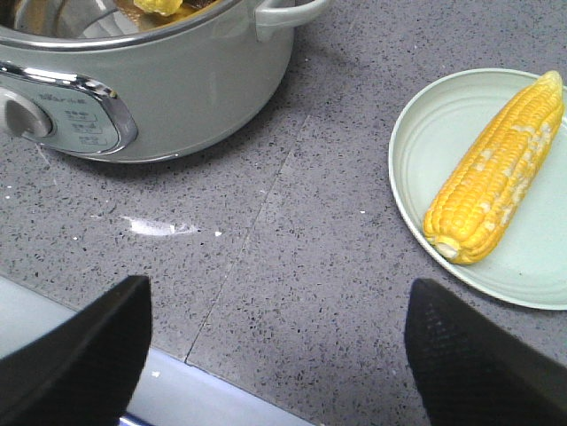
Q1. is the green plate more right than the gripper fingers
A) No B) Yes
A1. B) Yes

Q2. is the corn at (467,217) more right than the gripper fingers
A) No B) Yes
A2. B) Yes

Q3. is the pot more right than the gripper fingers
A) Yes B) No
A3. B) No

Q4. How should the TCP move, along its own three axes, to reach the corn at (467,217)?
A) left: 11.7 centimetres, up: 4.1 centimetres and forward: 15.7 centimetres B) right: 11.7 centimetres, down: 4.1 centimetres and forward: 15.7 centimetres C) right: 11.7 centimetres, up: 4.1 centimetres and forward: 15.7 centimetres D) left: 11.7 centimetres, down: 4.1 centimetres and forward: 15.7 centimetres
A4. B) right: 11.7 centimetres, down: 4.1 centimetres and forward: 15.7 centimetres

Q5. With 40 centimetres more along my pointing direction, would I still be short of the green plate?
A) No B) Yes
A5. A) No

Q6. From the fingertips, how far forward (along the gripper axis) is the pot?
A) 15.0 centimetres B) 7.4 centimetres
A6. A) 15.0 centimetres

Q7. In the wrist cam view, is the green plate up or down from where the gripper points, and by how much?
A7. up: 0.4 centimetres

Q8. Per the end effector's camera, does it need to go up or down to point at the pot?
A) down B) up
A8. B) up

